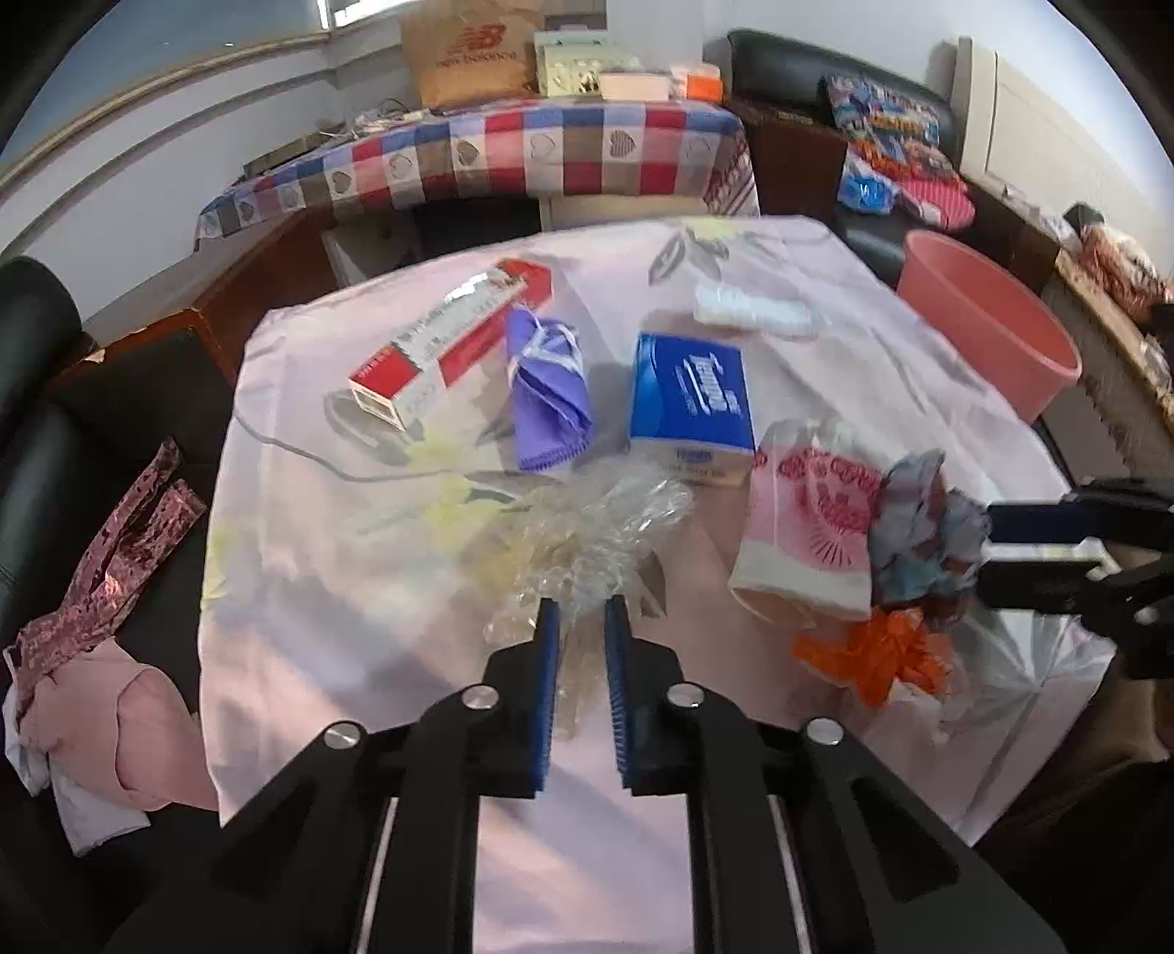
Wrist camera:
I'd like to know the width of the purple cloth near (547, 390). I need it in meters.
0.036

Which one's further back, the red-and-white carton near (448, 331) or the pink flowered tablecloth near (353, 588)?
red-and-white carton

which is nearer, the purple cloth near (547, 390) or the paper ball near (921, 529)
paper ball

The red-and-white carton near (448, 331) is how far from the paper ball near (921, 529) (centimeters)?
24.5

